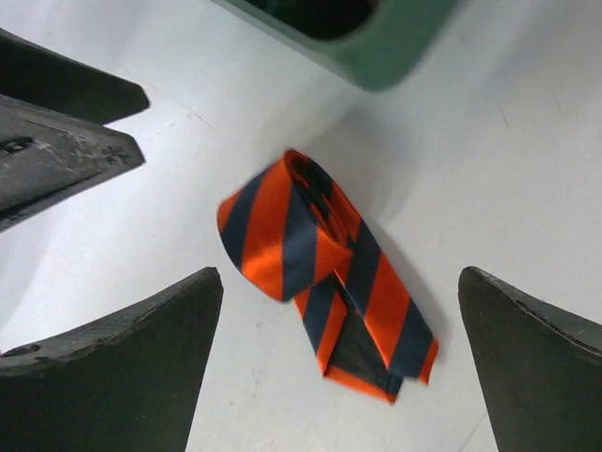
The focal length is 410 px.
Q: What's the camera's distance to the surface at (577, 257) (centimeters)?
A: Approximately 20.5 cm.
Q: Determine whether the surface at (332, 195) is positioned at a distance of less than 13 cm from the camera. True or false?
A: False.
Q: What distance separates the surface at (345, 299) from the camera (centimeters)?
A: Approximately 25.8 cm.
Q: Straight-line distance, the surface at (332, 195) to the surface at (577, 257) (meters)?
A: Approximately 0.141 m.
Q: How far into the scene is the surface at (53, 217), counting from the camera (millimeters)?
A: Approximately 408 mm.
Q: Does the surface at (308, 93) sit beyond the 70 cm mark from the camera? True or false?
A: False.
